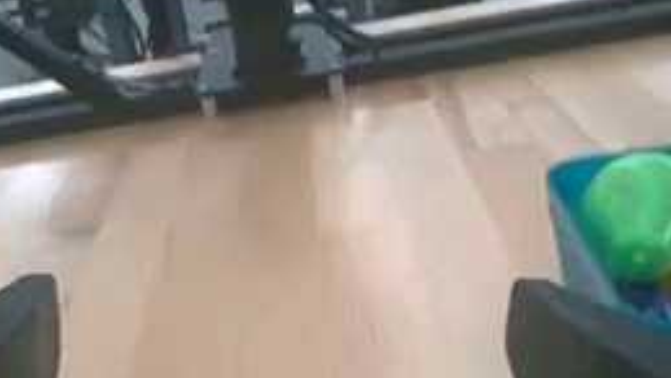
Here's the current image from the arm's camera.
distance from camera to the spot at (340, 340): 0.399 m
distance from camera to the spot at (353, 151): 0.589 m
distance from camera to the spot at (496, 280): 0.426 m
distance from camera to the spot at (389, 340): 0.394 m
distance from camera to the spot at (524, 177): 0.520 m
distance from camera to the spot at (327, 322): 0.413 m
